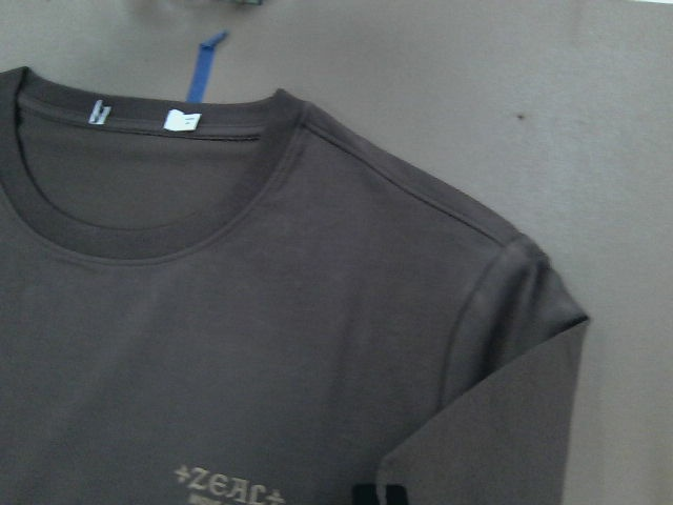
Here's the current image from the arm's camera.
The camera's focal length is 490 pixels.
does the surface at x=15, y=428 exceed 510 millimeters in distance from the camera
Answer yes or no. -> No.
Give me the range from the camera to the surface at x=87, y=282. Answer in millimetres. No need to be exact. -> 267 millimeters.
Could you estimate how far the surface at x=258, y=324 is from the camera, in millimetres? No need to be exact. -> 250 millimeters.
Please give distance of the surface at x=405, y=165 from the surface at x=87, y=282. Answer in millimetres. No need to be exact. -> 185 millimeters.
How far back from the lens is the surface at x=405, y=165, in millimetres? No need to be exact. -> 262 millimeters.
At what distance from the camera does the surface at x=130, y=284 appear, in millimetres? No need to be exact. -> 264 millimeters.
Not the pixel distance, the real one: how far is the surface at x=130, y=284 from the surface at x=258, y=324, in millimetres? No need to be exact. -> 75 millimeters.
